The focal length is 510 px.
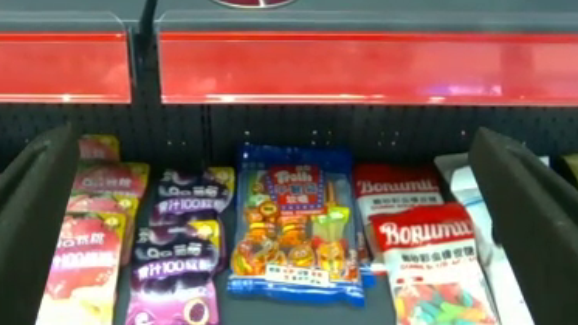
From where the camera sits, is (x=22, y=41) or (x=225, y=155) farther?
(x=225, y=155)

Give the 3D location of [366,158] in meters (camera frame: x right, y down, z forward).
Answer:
(0.113, -0.006, 0.762)

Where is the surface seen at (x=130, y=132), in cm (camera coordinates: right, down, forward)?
(-23.1, -4.4, 71.9)

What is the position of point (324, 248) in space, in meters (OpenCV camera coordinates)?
(0.042, 0.103, 0.609)

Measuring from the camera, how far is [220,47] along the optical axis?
27.0cm

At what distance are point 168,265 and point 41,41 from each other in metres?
0.376

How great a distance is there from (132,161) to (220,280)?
0.812ft

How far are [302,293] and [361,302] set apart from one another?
6.8 centimetres

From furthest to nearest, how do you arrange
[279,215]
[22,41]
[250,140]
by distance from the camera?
[250,140] > [279,215] > [22,41]

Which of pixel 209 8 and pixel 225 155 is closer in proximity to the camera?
pixel 209 8

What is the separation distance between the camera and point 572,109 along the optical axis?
76.1 cm

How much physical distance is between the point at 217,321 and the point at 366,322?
0.168 m

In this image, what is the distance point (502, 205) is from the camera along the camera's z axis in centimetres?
11.8

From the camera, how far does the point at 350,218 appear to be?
64.3 centimetres

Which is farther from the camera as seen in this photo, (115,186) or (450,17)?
(115,186)

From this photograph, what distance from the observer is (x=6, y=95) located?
274 mm

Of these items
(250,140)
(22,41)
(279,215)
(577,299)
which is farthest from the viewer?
(250,140)

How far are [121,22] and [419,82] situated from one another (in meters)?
0.167

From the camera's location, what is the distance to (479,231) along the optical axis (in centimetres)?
64.5

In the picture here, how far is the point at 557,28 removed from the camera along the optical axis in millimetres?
287

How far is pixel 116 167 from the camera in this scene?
0.690m

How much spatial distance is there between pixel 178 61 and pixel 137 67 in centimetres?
2.6

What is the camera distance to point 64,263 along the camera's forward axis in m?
0.564
